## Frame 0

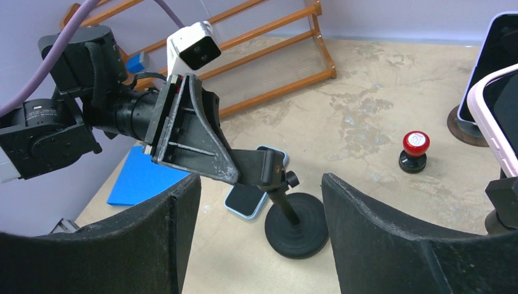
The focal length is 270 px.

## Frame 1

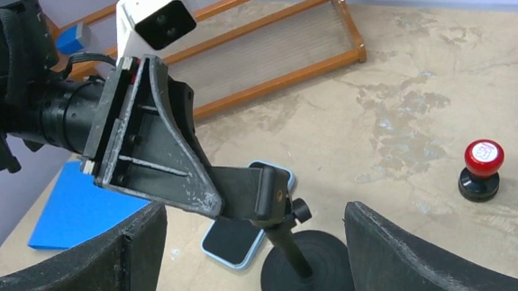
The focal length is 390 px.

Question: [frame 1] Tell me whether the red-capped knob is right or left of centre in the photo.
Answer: right

